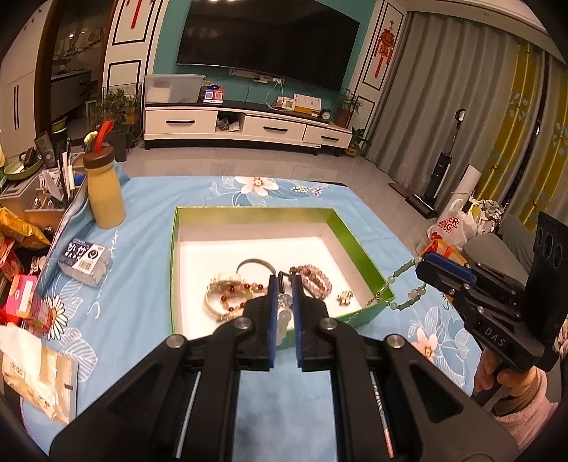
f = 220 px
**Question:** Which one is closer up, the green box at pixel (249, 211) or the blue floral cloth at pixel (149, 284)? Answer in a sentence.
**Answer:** Between the green box at pixel (249, 211) and the blue floral cloth at pixel (149, 284), the one more in the foreground is the blue floral cloth.

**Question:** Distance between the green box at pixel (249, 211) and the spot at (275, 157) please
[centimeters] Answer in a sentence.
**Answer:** A string stretched from the green box at pixel (249, 211) to the spot at (275, 157) would measure 166.1 cm.

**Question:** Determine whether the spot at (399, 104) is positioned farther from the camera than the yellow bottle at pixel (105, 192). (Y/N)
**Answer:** Y

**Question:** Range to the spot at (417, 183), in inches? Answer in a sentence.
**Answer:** Measured from the camera, the spot at (417, 183) is 81.4 in away.

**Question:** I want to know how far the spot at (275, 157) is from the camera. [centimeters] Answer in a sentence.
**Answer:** In camera coordinates, the spot at (275, 157) has a depth of 189.9 cm.

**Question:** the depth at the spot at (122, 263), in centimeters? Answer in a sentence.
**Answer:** In camera coordinates, the spot at (122, 263) has a depth of 26.8 cm.

